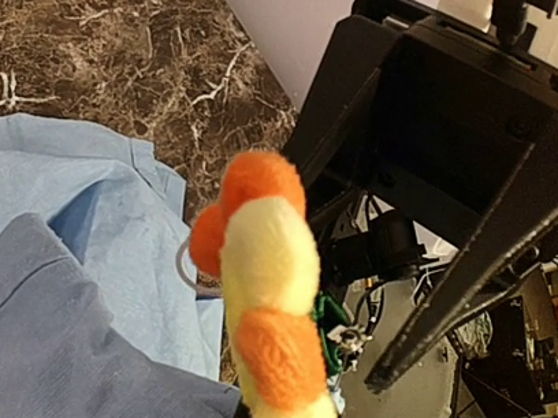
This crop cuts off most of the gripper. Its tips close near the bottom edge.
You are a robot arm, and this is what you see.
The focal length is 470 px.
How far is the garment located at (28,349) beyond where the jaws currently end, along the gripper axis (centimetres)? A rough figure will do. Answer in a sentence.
The forward offset of the garment located at (28,349) from the gripper's fingertips along the gripper's axis is 3 centimetres.
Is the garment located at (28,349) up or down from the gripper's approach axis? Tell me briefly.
Move down.
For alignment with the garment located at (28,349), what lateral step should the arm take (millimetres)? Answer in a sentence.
In the left-right direction, the garment located at (28,349) is displaced from the claw by 82 millimetres to the left.
